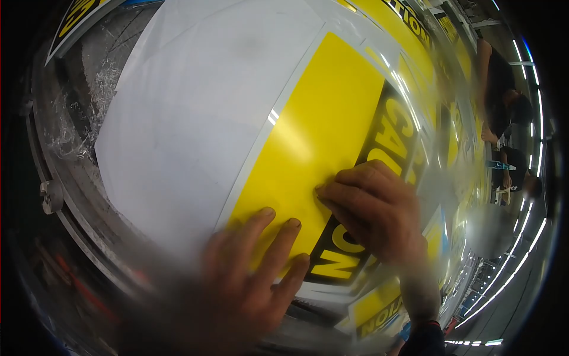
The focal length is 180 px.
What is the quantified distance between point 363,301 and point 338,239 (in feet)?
0.599

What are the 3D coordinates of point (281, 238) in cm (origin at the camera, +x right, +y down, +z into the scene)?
(0.2, 5.7, 17.0)

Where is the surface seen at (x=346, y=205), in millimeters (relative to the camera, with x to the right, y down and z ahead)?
(63, 25, 162)

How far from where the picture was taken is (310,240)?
215 millimetres

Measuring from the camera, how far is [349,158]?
0.214 m

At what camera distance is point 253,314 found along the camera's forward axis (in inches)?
4.82

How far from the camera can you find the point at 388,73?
214 millimetres

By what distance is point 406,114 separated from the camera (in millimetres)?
236

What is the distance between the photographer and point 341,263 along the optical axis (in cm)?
23.7

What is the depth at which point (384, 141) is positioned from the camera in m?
0.226

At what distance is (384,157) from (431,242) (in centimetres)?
29.8

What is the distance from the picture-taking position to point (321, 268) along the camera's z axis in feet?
0.747

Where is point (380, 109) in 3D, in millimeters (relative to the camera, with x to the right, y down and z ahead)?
(145, -100, 216)

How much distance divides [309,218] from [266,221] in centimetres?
6.0

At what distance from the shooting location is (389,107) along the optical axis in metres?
0.222
